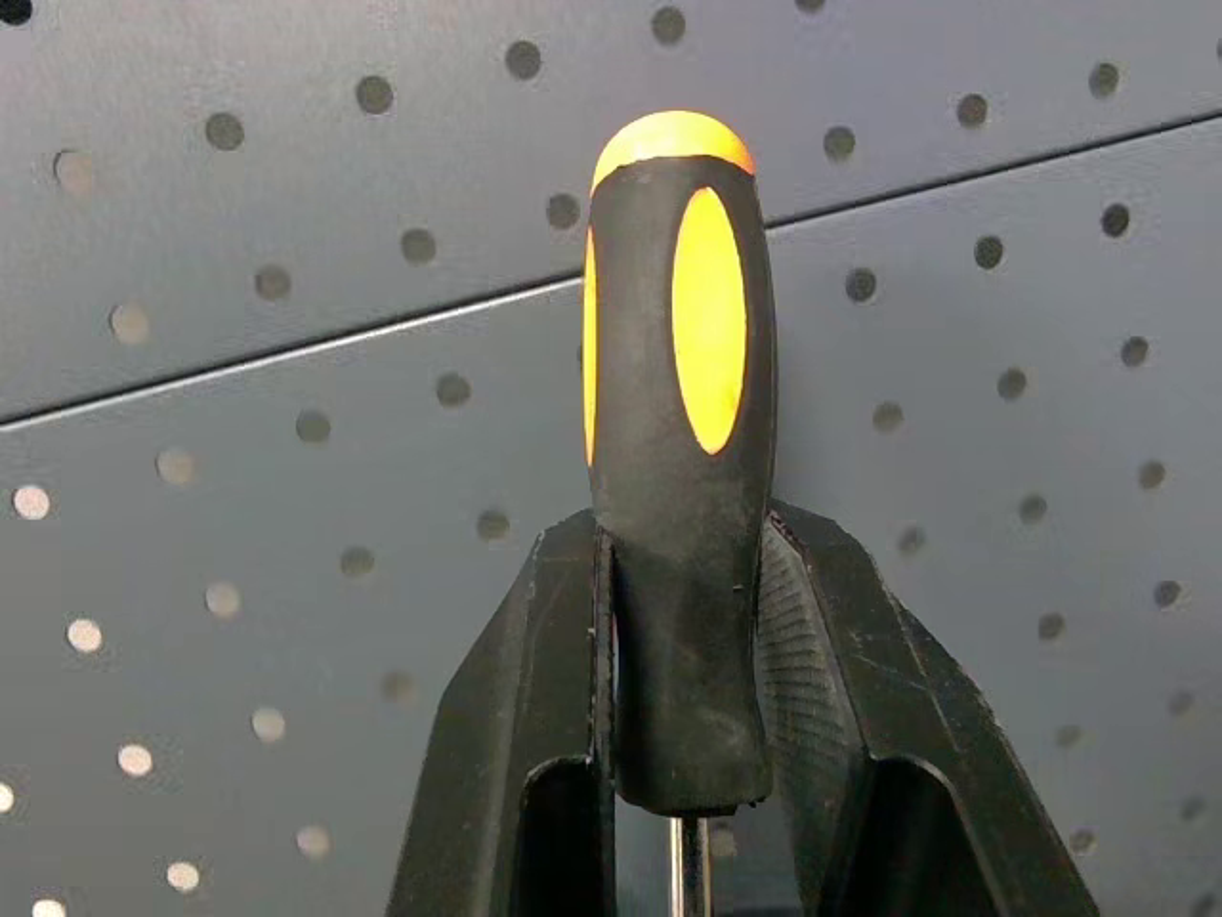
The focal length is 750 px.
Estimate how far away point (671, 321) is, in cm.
8.4
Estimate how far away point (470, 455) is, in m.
0.138
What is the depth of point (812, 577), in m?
0.075
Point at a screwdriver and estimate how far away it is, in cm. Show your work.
Pixel: (676, 314)
Edges: (594, 513), (764, 513)
Apparent size = 764 − 594 = 170 px
Actual size ≈ 2.0 cm
Distance = focal length × actual size ÷ apparent size = 750 × 2.0 ÷ 170 = 8.8 cm
